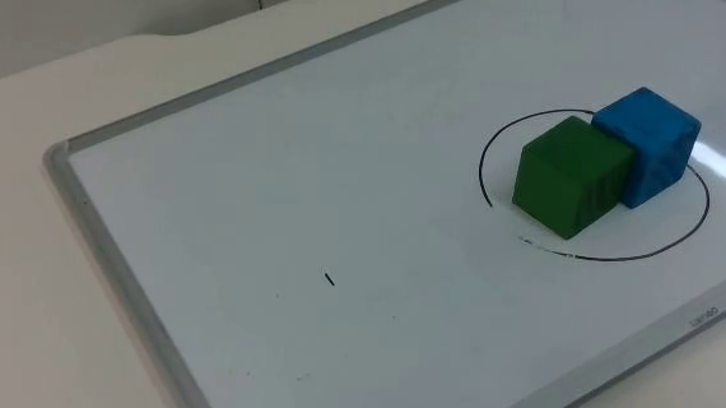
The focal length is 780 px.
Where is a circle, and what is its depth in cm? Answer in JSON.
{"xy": [618, 253], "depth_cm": 50.5}
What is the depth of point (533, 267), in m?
0.502
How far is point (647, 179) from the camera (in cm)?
51.0
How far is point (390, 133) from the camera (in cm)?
59.7
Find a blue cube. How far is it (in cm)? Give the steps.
Location: (652, 140)
Edge pixels: (625, 97), (673, 184)
Span in pixels = √((673 − 625)² + (184 − 97)²) = 99 px
True span ≈ 6.8 cm
Distance from the camera = focal length × true span / span in pixels = 780 × 6.8 / 99 = 53.6 cm
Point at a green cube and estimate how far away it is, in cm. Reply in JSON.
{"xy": [571, 176], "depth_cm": 48.1}
